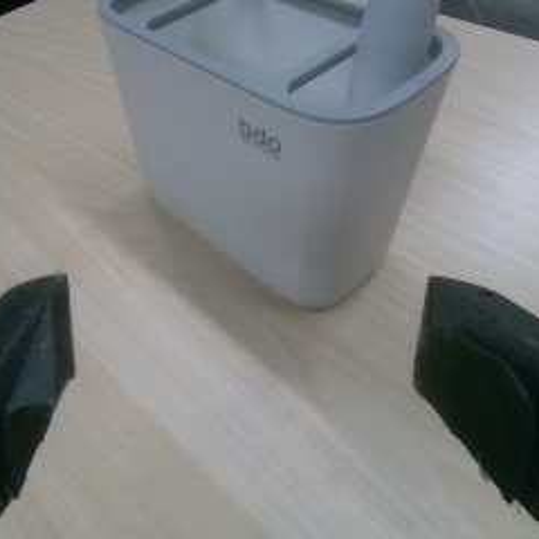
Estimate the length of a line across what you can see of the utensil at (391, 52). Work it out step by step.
Actual span: about 2.4 cm
Edges: (358, 46), (426, 60)
Apparent span = sqrt((426 - 358)^2 + (60 - 46)^2) = 69 px
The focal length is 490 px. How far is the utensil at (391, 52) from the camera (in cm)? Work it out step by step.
Distance from the camera = focal length * actual span / apparent span = 490 * 2.4 / 69 = 17.0 cm
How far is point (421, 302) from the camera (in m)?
0.24
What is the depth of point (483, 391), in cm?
7.9
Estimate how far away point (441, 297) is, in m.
0.09
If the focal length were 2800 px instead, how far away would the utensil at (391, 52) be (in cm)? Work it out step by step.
Distance from the camera = focal length * actual span / apparent span = 2800 * 2.4 / 69 = 97.4 cm
